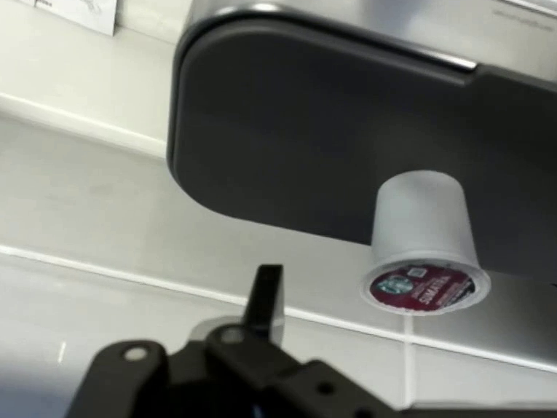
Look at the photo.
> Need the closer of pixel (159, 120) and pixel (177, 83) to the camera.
pixel (177, 83)
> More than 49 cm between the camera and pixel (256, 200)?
no
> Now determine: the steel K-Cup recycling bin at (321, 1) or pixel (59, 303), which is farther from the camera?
pixel (59, 303)
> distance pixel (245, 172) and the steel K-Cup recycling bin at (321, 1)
8.2 cm
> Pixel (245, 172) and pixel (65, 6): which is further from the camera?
pixel (65, 6)
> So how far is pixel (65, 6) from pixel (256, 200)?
27.6 cm
